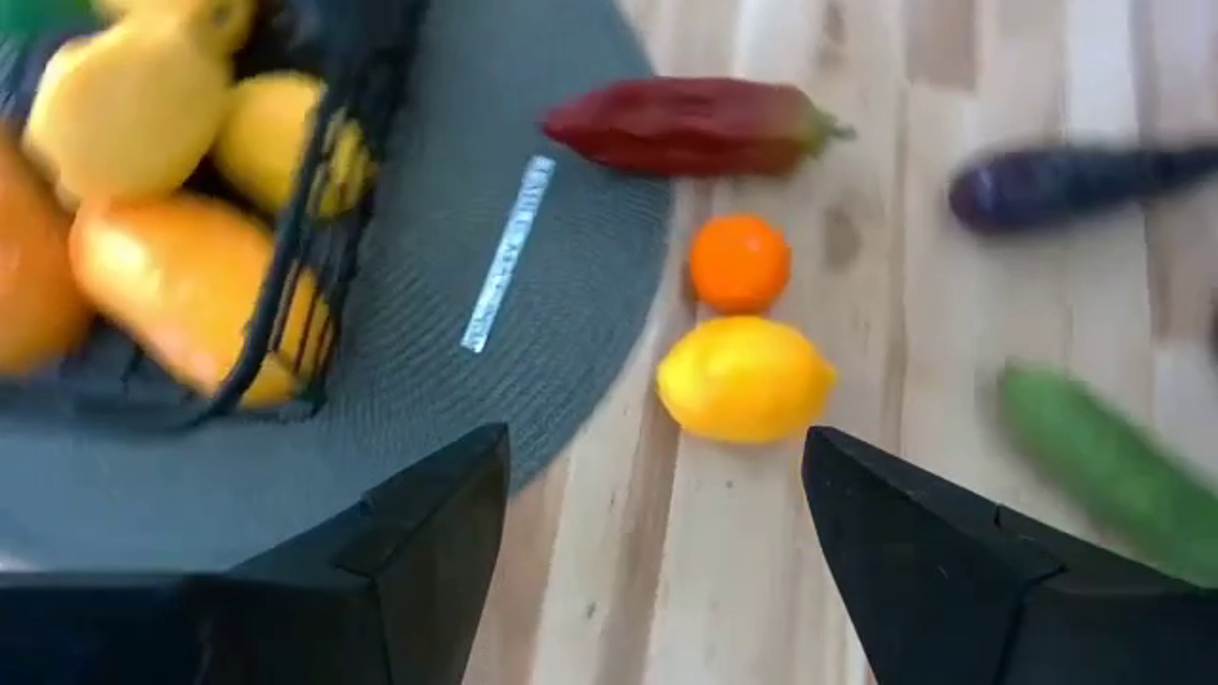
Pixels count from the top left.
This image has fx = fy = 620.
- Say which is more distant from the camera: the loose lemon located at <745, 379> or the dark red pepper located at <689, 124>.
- The dark red pepper.
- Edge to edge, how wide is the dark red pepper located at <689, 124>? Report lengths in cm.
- 4 centimeters.
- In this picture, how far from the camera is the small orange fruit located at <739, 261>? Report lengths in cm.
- 26 centimeters.
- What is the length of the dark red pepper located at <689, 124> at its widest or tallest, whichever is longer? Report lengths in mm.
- 141 millimeters.
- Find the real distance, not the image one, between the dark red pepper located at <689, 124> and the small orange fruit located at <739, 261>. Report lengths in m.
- 0.06 meters.
